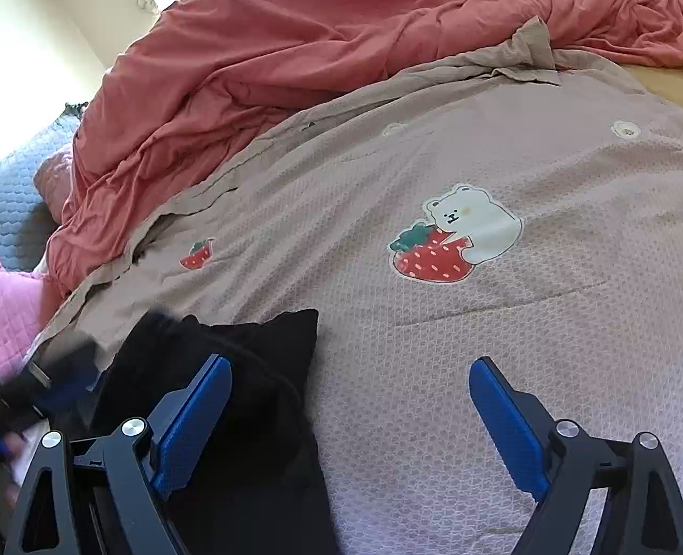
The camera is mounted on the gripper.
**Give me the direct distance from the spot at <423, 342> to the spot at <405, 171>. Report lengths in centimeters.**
Around 18.0 centimeters, point to point.

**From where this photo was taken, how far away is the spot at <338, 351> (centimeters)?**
That's 21.0 centimeters.

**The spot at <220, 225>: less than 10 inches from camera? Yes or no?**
no

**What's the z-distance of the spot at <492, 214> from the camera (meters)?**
Maybe 0.211 meters.

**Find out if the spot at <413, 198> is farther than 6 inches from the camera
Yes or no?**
yes

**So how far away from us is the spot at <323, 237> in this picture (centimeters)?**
It's roughly 29.1 centimeters from the lens.

